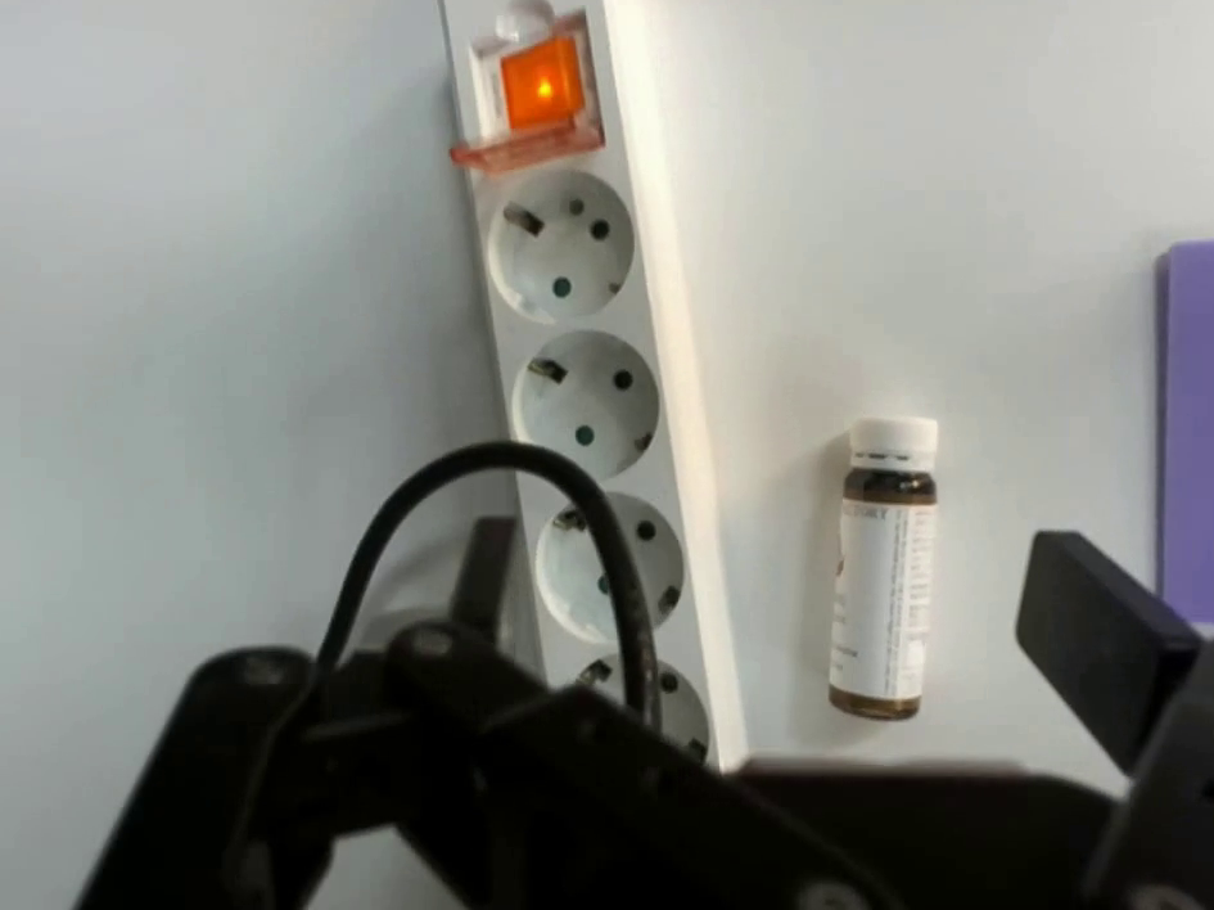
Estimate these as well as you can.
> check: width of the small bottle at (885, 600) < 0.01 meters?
no
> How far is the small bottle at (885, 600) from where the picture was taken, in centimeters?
The small bottle at (885, 600) lies at roughly 25 centimeters from the camera.
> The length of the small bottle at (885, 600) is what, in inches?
The object referred to as the small bottle at (885, 600) is roughly 3 inches long.
